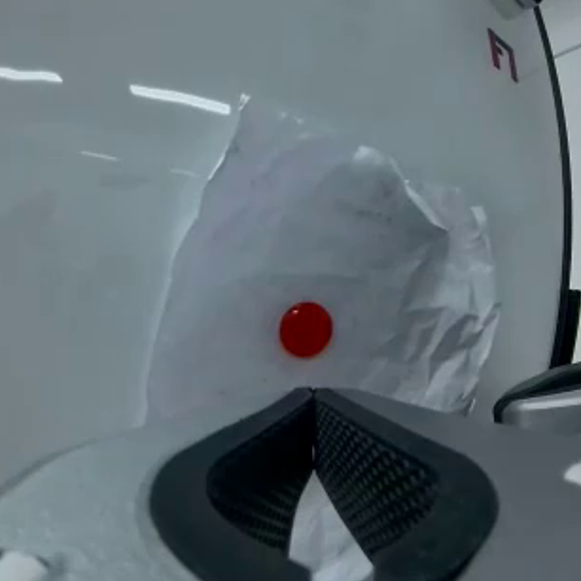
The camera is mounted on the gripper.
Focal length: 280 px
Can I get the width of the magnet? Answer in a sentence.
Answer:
My estimate is 3.0 centimeters.
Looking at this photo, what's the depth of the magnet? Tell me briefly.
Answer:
Approximately 15.3 centimeters.
